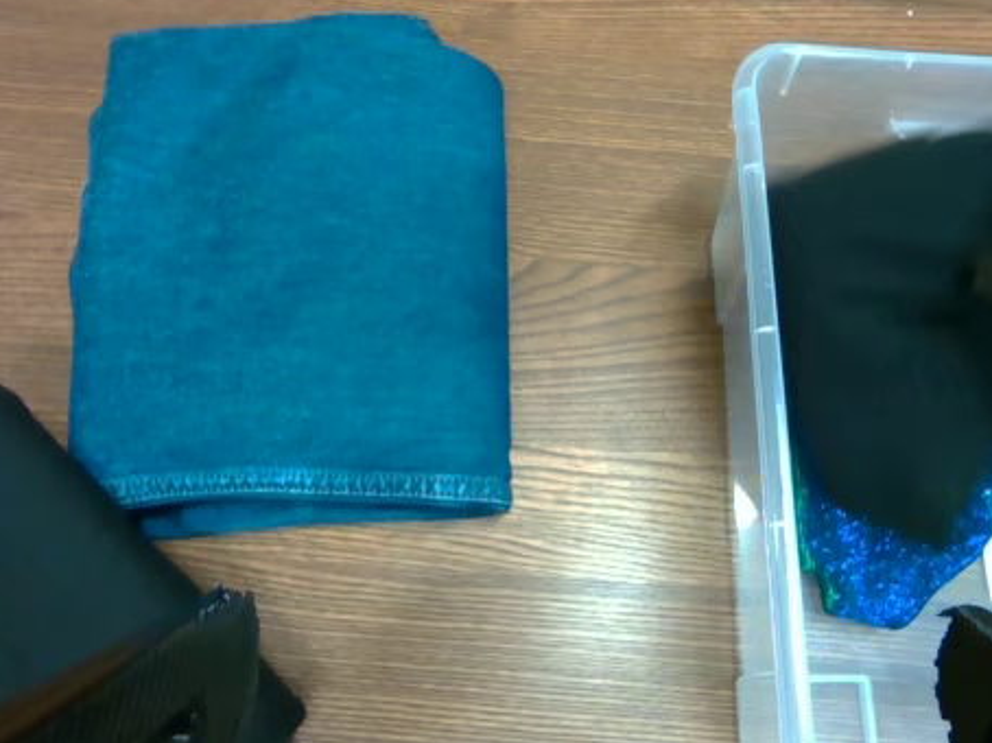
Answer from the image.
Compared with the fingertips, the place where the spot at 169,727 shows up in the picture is lower.
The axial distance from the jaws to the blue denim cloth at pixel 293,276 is 279 millimeters.
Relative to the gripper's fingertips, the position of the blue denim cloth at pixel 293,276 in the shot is higher.
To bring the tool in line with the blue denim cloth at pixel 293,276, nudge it left.
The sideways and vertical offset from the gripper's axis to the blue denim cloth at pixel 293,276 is 155 millimeters to the left and 40 millimeters down.
